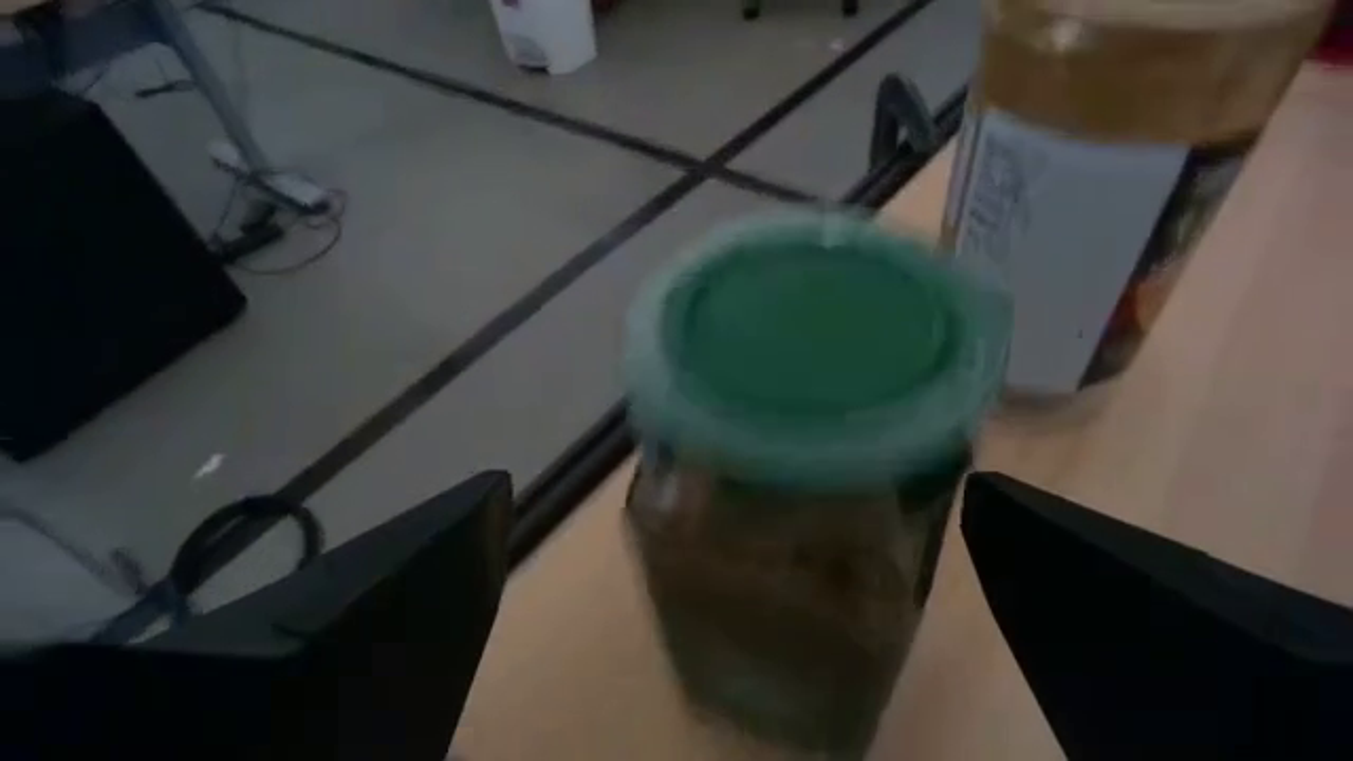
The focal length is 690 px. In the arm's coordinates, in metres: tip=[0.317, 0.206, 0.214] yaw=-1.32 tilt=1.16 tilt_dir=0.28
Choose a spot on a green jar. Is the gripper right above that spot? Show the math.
Green jar: at (814, 457)
Where the gripper would land: (744, 505)
Offset right in the image: about 0.006 m
Offset up in the image: about -0.019 m (as if seen from straight overhead; perspective puts the point's pixel above the landing spot)
Image right, in the arm's axes = (cos(yaw), sin(yaw)) = (cos(-1.32), sin(-1.32)) = (0.248, -0.969)
Image up, in the arm's axes = (-sin(yaw), cos(yaw)) = (0.969, 0.248)
Move = offset right * image right + offset up * image up = 0.006 * (0.248, -0.969) + (-0.019) * (0.969, 0.248) = (-0.017, -0.011) m
New position = tip + move = (0.317, 0.206) + (-0.017, -0.011) = (0.300, 0.195) m
Distance to move = sqrt((-0.017)^2 + (-0.011)^2) = 0.02025 m
Lined up (within 0.02 m)? 0.02025 >= 0.02, so no
